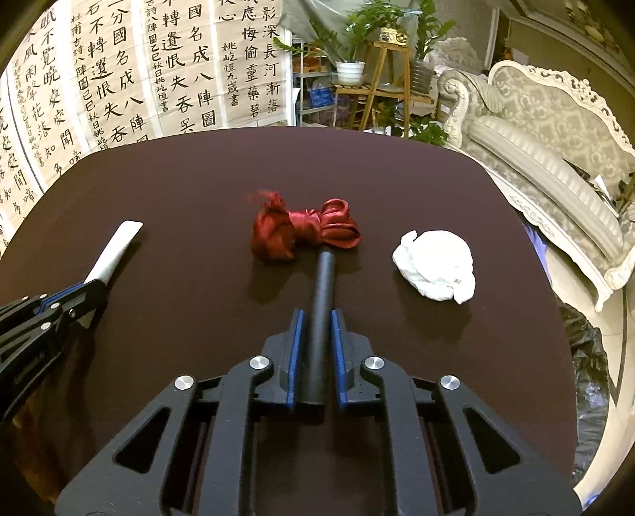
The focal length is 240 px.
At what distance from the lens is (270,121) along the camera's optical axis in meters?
1.041

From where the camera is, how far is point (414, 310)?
0.437ft

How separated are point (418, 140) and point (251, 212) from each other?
4.643 feet

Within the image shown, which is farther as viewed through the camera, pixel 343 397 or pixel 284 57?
pixel 284 57

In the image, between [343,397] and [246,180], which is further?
[246,180]

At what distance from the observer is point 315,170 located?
8.73 inches

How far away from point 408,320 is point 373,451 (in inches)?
2.91

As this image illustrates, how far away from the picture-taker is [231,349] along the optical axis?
0.115 m

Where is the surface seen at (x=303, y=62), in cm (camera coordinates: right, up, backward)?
(-8.3, 106.6, -102.1)

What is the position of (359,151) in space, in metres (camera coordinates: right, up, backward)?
(0.046, 0.117, -0.251)

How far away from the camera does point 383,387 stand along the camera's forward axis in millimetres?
67

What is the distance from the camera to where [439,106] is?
2024 millimetres

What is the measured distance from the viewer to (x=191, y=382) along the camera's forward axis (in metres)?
0.064

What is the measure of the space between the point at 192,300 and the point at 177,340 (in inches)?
1.06

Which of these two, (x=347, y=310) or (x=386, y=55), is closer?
(x=347, y=310)

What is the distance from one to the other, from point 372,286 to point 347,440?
0.288ft

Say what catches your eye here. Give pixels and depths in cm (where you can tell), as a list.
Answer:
- plant stand (381, 67): 90.1 cm
- crumpled white tissue (436, 263): 12.2 cm
- black stick (324, 285): 13.4 cm
- cream sofa (555, 151)
- black bin bag (587, 369)

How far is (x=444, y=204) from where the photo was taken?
0.199m
